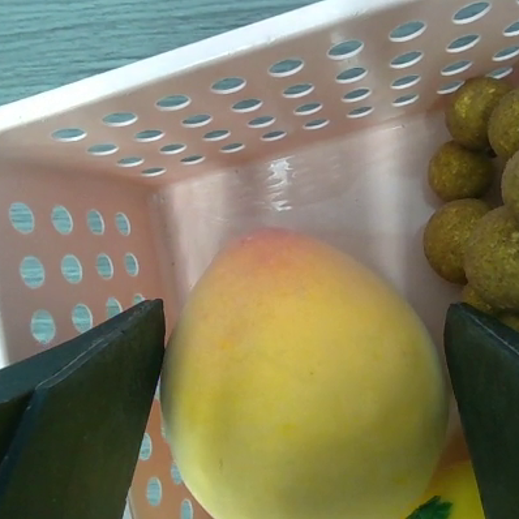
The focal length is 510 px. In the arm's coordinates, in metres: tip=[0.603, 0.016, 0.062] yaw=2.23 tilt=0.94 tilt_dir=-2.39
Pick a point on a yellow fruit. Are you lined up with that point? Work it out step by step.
Yellow fruit: at (307, 395)
Going straight down, the gripper lands at: (302, 312)
Offset right in the image ≈ 0.007 m
Offset up in the image ≈ -0.016 m
Image right, in the arm's axes = (cos(yaw), sin(yaw)) = (cos(2.23), sin(2.23)) = (-0.612, 0.790)
Image up, in the arm's axes = (-sin(yaw), cos(yaw)) = (-0.790, -0.612)
Move = offset right × image right + offset up × image up = 0.007 × (-0.612, 0.790) + (-0.016) × (-0.790, -0.612) = (0.008, 0.015) m
Goal = tip + move = (0.603, 0.016) + (0.008, 0.015) = (0.611, 0.031) m
Distance to move = √(0.008² + 0.015²) = 0.017 m
Lined up (within 0.02 m)? 0.017 < 0.02, so yes
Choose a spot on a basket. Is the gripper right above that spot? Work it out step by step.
Basket: at (297, 120)
Going straight down, the gripper lands at: (302, 312)
Offset right in the image ≈ -0.002 m
Offset up in the image ≈ 0.057 m
Image right, in the arm's axes = (cos(yaw), sin(yaw)) = (cos(2.23), sin(2.23)) = (-0.612, 0.790)
Image up, in the arm's axes = (-sin(yaw), cos(yaw)) = (-0.790, -0.612)
Move = offset right × image right + offset up × image up = -0.002 × (-0.612, 0.790) + 0.057 × (-0.790, -0.612) = (-0.044, -0.036) m
Goal = tip + move = (0.603, 0.016) + (-0.044, -0.036) = (0.559, -0.020) m
Distance to move = √((-0.044)² + (-0.036)²) = 0.057 m
Lined up (within 0.02 m)? 0.057 ≥ 0.02, so no
